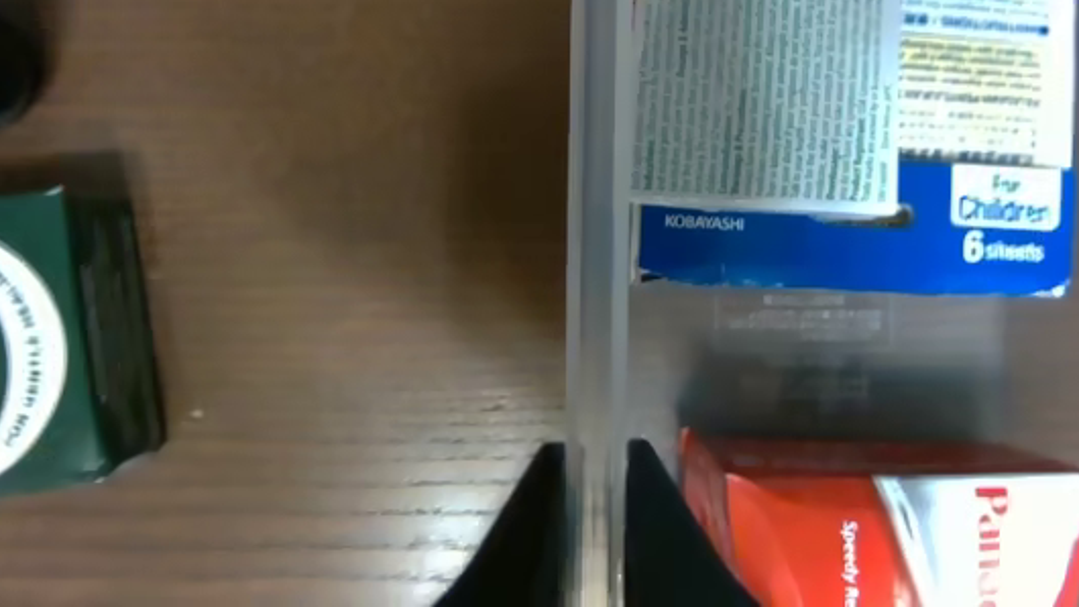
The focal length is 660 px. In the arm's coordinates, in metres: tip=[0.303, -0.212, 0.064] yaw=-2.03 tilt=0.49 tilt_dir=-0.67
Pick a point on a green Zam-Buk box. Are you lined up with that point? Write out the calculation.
Green Zam-Buk box: at (39, 359)
Spot straight below the gripper: (544, 379)
Error right in the image ~ -0.107 m
Error up in the image ~ 0.009 m
Image right, in the arm's axes = (cos(yaw), sin(yaw)) = (cos(-2.03), sin(-2.03)) = (-0.443, -0.896)
Image up, in the arm's axes = (-sin(yaw), cos(yaw)) = (0.896, -0.443)
Move = error right * image right + error up * image up = -0.107 * (-0.443, -0.896) + 0.009 * (0.896, -0.443) = (0.055, 0.092) m
Target = tip + move = (0.303, -0.212) + (0.055, 0.092) = (0.358, -0.120) m
Distance to move = sqrt(0.055**2 + 0.092**2) = 0.107 m
Lined up (within 0.02 m)? 0.107 >= 0.02, so no
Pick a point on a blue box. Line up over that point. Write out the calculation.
Blue box: at (976, 239)
Spot straight below the gripper: (544, 379)
Error right in the image ~ 0.090 m
Error up in the image ~ 0.036 m
Image right, in the arm's axes = (cos(yaw), sin(yaw)) = (cos(-2.03), sin(-2.03)) = (-0.443, -0.896)
Image up, in the arm's axes = (-sin(yaw), cos(yaw)) = (0.896, -0.443)
Move = error right * image right + error up * image up = 0.090 * (-0.443, -0.896) + 0.036 * (0.896, -0.443) = (-0.008, -0.097) m
Target = tip + move = (0.303, -0.212) + (-0.008, -0.097) = (0.295, -0.309) m
Distance to move = sqrt((-0.008)**2 + (-0.097)**2) = 0.097 m
Lined up already (within 0.02 m)? 0.097 >= 0.02, so no
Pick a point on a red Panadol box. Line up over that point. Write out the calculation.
Red Panadol box: at (849, 524)
Spot straight below the gripper: (544, 379)
Error right in the image ~ 0.056 m
Error up in the image ~ -0.020 m
Image right, in the arm's axes = (cos(yaw), sin(yaw)) = (cos(-2.03), sin(-2.03)) = (-0.443, -0.896)
Image up, in the arm's axes = (-sin(yaw), cos(yaw)) = (0.896, -0.443)
Move = error right * image right + error up * image up = 0.056 * (-0.443, -0.896) + (-0.020) * (0.896, -0.443) = (-0.043, -0.041) m
Target = tip + move = (0.303, -0.212) + (-0.043, -0.041) = (0.260, -0.253) m
Distance to move = sqrt((-0.043)**2 + (-0.041)**2) = 0.059 m
Lined up already (within 0.02 m)? 0.059 >= 0.02, so no
